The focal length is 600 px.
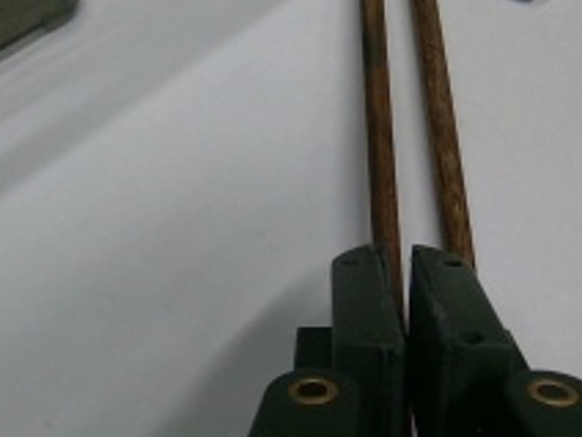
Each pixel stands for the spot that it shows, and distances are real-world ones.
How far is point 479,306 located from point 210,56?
10.4 centimetres

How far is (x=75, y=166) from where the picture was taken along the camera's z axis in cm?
13.8

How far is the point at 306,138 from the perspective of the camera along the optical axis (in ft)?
0.48

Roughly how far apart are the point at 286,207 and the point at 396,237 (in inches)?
1.00

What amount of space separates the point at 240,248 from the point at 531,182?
2.84 inches

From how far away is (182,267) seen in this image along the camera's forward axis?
0.13 metres

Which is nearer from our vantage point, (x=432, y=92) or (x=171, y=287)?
(x=171, y=287)

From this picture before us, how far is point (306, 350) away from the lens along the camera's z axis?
3.39 inches

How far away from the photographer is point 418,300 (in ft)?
0.29

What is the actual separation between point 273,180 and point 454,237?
1.69 inches

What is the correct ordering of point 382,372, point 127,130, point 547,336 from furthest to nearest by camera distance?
1. point 127,130
2. point 547,336
3. point 382,372

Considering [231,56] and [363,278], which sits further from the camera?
[231,56]

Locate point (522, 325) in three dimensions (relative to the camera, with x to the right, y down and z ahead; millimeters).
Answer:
(49, 23, 122)

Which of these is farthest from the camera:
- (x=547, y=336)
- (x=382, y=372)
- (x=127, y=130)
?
(x=127, y=130)

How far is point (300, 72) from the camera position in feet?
0.51

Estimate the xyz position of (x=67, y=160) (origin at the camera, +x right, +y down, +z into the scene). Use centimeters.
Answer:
(-4.9, -1.3, 13.8)

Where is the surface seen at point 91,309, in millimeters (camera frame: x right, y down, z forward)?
(-39, 18, 120)

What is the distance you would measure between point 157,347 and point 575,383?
77 millimetres

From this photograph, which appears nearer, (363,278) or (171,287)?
(363,278)

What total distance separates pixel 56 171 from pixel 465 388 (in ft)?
0.34

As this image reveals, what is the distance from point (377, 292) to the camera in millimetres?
86

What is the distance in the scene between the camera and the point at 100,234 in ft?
0.42

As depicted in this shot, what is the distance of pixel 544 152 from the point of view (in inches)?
5.77
